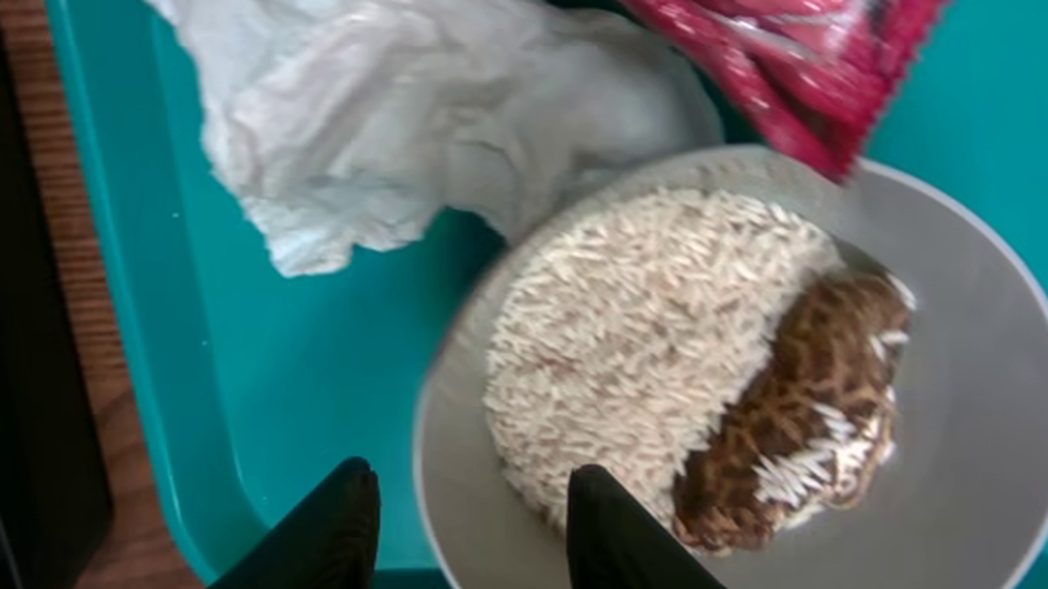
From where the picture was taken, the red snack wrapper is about 3.8 in away.
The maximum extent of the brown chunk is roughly 2.7 in.
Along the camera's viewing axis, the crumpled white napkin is 5.1 in out.
